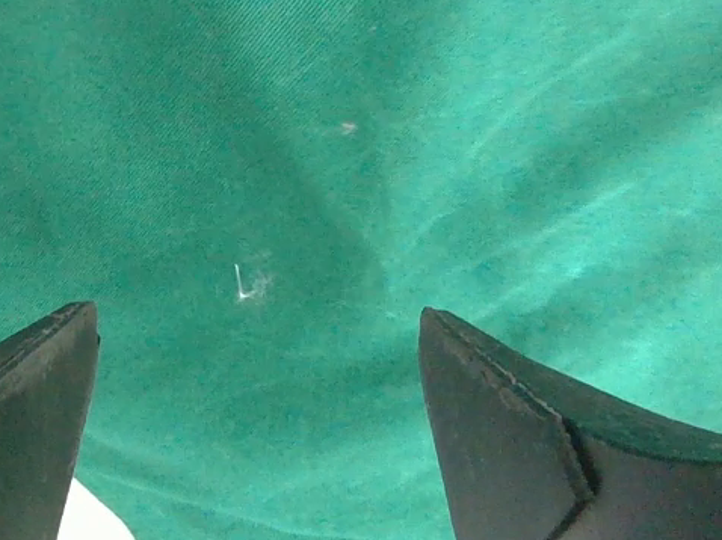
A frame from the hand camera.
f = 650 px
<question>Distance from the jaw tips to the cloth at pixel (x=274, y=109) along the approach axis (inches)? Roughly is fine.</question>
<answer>1 in</answer>
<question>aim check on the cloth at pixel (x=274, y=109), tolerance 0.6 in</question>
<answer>no</answer>
